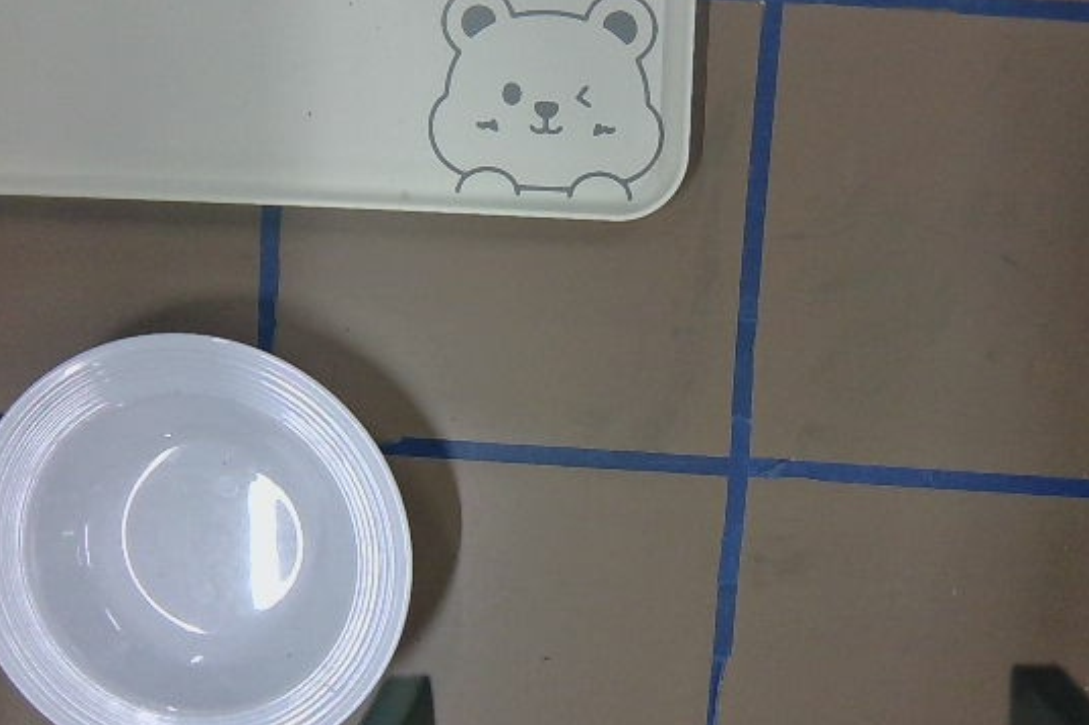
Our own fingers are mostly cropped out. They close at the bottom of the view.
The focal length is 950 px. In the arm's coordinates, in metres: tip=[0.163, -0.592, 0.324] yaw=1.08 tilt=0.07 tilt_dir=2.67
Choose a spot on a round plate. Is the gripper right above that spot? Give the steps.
Round plate: at (183, 573)
Going straight down, the gripper lands at: (673, 437)
Error right in the picture ≈ -0.254 m
Error up in the picture ≈ -0.063 m
Picture right, in the arm's axes = (cos(yaw), sin(yaw)) = (cos(1.08), sin(1.08)) = (0.471, 0.882)
Picture up, in the arm's axes = (-sin(yaw), cos(yaw)) = (-0.882, 0.471)
Move = error right · picture right + error up · picture up = -0.254 · (0.471, 0.882) + (-0.063) · (-0.882, 0.471) = (-0.064, -0.254) m
Target = tip + move = (0.163, -0.592) + (-0.064, -0.254) = (0.099, -0.846) m
Length of the move = √((-0.064)² + (-0.254)²) = 0.262 m
Lined up (within 0.02 m)? 0.262 ≥ 0.02, so no
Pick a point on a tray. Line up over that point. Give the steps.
Tray: at (297, 27)
Going straight down, the gripper lands at: (673, 437)
Error right in the picture ≈ -0.179 m
Error up in the picture ≈ 0.208 m
Picture right, in the arm's axes = (cos(yaw), sin(yaw)) = (cos(1.08), sin(1.08)) = (0.471, 0.882)
Picture up, in the arm's axes = (-sin(yaw), cos(yaw)) = (-0.882, 0.471)
Move = error right · picture right + error up · picture up = -0.179 · (0.471, 0.882) + 0.208 · (-0.882, 0.471) = (-0.268, -0.060) m
Target = tip + move = (0.163, -0.592) + (-0.268, -0.060) = (-0.105, -0.652) m
Length of the move = √((-0.268)² + (-0.060)²) = 0.275 m
Lined up already (within 0.02 m)? 0.275 ≥ 0.02, so no
